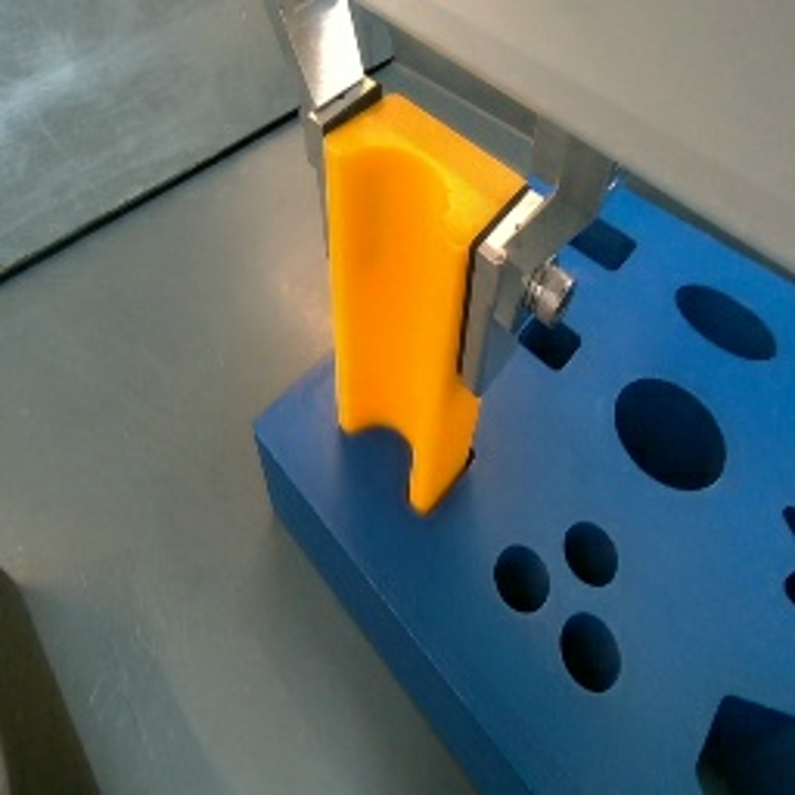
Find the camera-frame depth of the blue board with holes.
0.162 m
